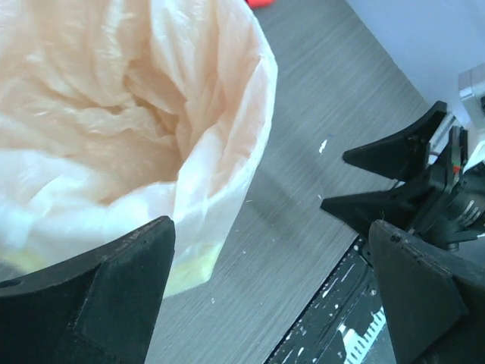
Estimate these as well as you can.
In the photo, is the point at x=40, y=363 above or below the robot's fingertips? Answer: below
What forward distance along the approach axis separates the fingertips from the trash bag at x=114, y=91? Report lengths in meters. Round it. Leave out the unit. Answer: 0.23
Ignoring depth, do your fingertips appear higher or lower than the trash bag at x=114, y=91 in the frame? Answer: lower
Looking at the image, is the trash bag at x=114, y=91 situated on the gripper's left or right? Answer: left
